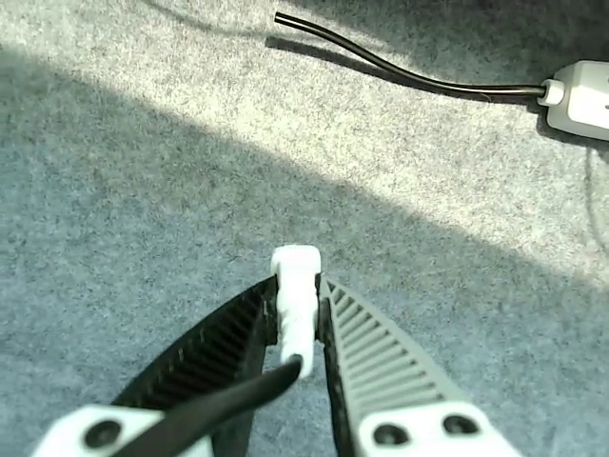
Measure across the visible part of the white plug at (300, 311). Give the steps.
Physical size ~ 1.1 cm
Opposite edges: (277, 311), (317, 311)
Apparent size = 317 - 277 = 40 px
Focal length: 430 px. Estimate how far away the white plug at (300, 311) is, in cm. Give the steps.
Distance from the camera = focal length * physical size / apparent size = 430 * 1.1 / 40 = 11.8 cm
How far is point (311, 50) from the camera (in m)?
0.191
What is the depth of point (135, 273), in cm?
18.6
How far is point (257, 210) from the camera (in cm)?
19.0
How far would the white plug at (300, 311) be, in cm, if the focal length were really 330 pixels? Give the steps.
Distance from the camera = focal length * physical size / apparent size = 330 * 1.1 / 40 = 9.1 cm
